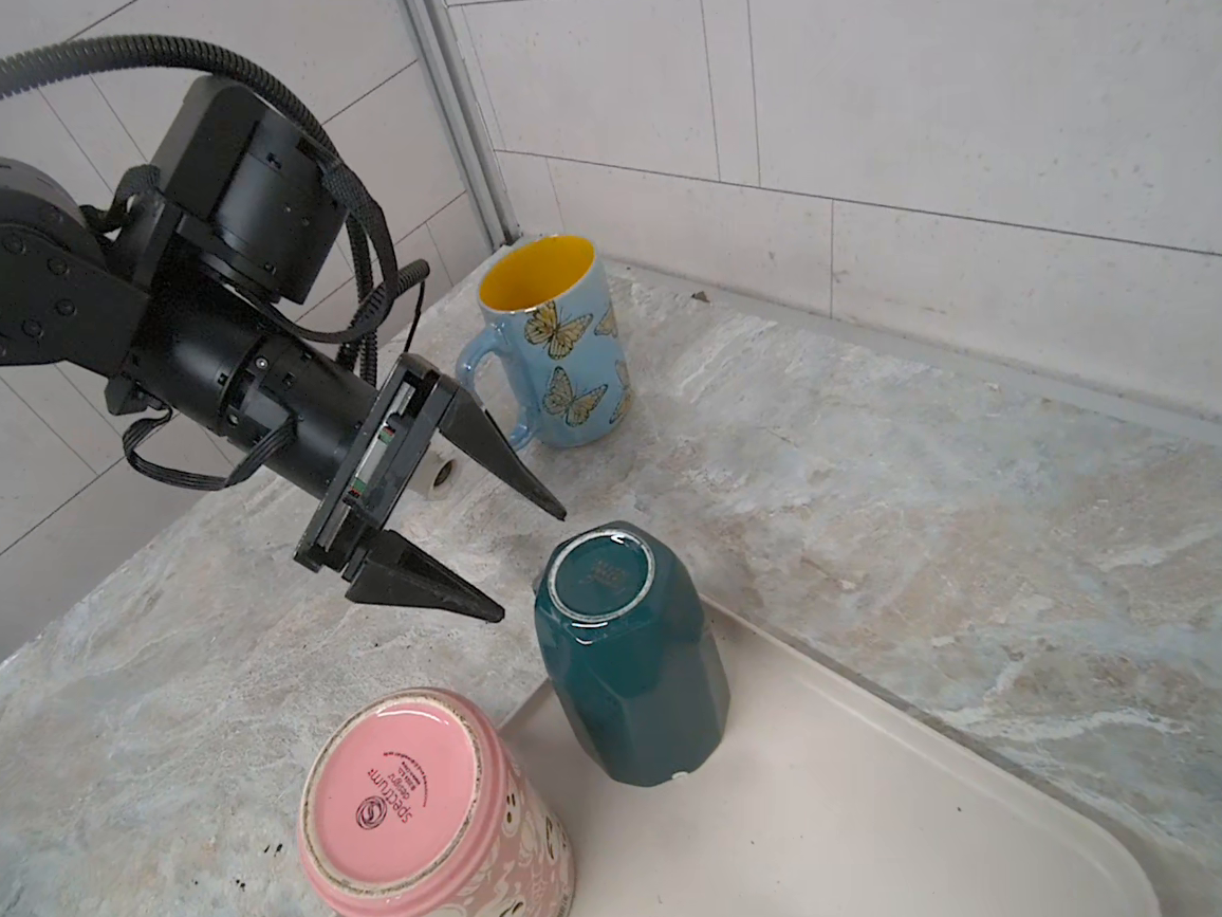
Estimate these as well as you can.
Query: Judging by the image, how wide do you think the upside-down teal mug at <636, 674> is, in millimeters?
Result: Something like 74 millimeters.
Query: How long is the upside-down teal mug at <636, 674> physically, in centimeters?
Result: Best guess, 12.4 centimeters.
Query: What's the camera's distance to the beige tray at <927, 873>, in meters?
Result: Around 0.301 meters.
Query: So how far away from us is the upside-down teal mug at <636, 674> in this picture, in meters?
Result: It's 0.300 meters away.
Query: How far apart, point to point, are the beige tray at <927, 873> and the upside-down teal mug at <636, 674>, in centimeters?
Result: Close to 14.7 centimeters.
